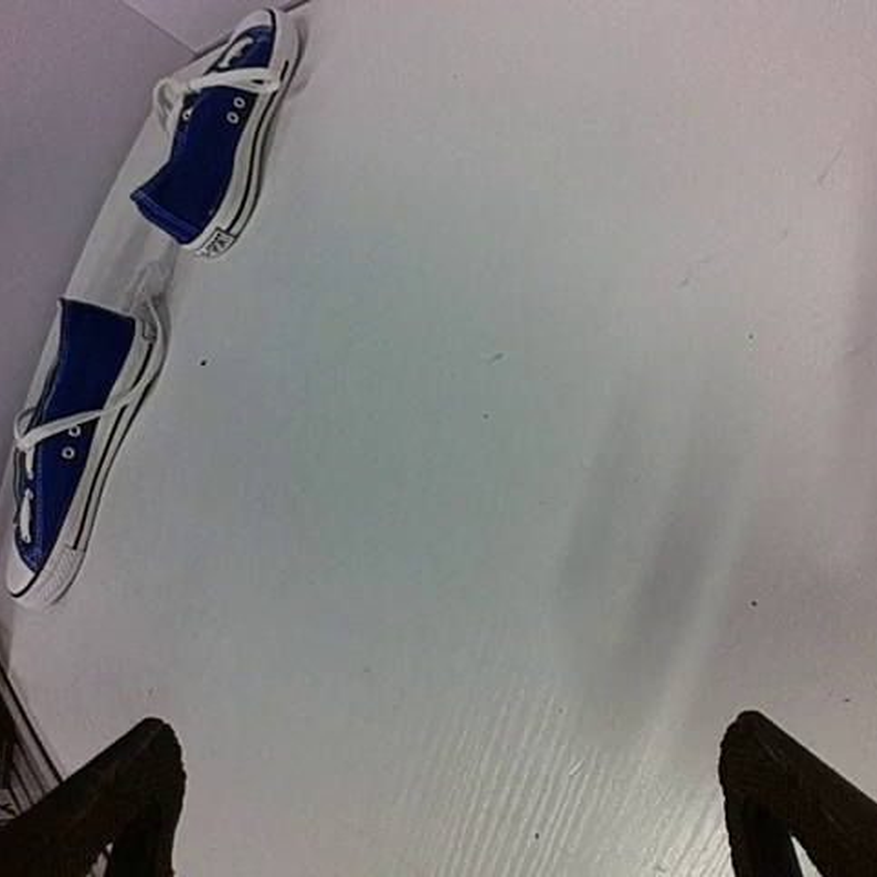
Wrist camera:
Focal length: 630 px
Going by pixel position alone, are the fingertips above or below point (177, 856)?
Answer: In the shot, the fingertips are above point (177, 856).
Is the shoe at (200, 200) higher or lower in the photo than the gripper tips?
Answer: In the photo, the shoe at (200, 200) appears higher than the gripper tips.
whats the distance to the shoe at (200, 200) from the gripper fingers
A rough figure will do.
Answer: 38 centimetres in a straight line.
